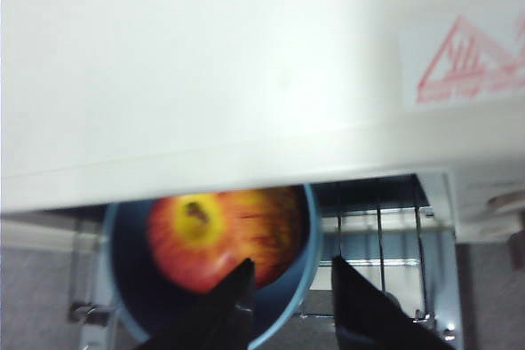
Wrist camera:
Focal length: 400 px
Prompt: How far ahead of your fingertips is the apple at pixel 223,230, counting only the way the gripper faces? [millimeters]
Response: 53

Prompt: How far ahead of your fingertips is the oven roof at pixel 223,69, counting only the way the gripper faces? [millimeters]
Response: 14

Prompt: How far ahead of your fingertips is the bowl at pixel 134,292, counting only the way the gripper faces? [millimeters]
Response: 62

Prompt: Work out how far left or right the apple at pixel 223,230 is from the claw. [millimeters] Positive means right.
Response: -31

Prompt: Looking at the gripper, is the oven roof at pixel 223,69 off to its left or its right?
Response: left

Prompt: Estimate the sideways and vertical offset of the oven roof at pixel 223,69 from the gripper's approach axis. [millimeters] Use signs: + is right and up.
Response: (-20, 59)

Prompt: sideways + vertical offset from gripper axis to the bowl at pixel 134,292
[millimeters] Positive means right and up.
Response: (-79, -55)

